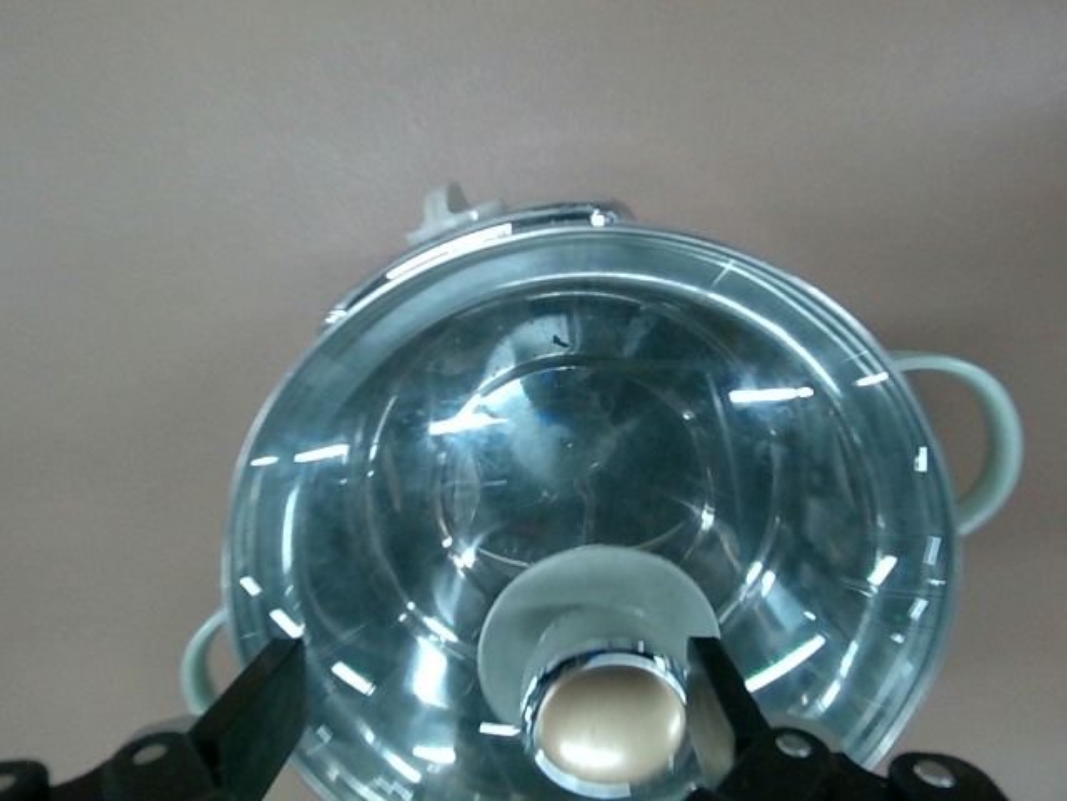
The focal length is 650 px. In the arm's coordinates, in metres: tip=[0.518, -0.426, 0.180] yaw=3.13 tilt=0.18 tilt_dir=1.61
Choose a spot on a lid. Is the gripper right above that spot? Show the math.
Lid: at (561, 379)
Where the gripper would land: (500, 621)
Error right in the picture ≈ 0.022 m
Error up in the picture ≈ 0.041 m
Picture right, in the arm's axes = (cos(yaw), sin(yaw)) = (cos(3.13), sin(3.13)) = (-1.000, 0.012)
Picture up, in the arm's axes = (-sin(yaw), cos(yaw)) = (-0.012, -1.000)
Move = error right * picture right + error up * picture up = 0.022 * (-1.000, 0.012) + 0.041 * (-0.012, -1.000) = (-0.022, -0.041) m
Target = tip + move = (0.518, -0.426) + (-0.022, -0.041) = (0.496, -0.467) m
Distance to move = sqrt((-0.022)^2 + (-0.041)^2) = 0.047 m
Lined up (within 0.02 m)? 0.047 >= 0.02, so no
